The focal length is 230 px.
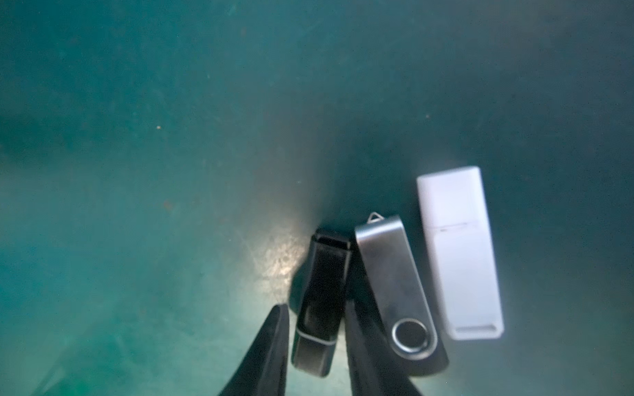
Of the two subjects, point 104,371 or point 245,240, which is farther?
point 104,371

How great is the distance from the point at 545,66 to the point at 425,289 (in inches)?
3.13

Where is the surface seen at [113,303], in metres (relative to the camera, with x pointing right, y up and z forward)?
(-0.108, -0.052, 0.121)

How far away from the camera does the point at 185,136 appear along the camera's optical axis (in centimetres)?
9.9

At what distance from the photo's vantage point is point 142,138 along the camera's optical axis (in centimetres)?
10.3

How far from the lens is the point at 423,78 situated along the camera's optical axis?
8.1 centimetres

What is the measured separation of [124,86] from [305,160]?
0.09 metres

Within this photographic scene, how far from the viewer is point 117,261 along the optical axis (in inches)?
4.57

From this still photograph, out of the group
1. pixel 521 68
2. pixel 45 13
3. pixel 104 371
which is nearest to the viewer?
pixel 521 68

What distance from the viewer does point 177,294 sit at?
112mm

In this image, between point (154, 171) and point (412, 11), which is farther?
point (154, 171)

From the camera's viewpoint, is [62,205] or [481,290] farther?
[62,205]

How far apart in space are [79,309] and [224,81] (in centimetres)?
14.2

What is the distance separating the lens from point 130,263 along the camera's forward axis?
0.12 meters

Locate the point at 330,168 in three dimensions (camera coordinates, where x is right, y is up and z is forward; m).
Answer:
(0.005, 0.011, 0.091)

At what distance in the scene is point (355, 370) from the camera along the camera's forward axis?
0.09 meters

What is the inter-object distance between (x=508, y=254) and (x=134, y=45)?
6.66 inches

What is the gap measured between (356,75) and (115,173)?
0.388 ft

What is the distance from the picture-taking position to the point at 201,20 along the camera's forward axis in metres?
0.09

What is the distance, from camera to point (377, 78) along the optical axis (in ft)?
0.27

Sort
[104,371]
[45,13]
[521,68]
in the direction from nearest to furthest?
[521,68] < [45,13] < [104,371]

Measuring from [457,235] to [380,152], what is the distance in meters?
0.04

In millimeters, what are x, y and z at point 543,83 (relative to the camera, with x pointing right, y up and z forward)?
(73, 34, 76)
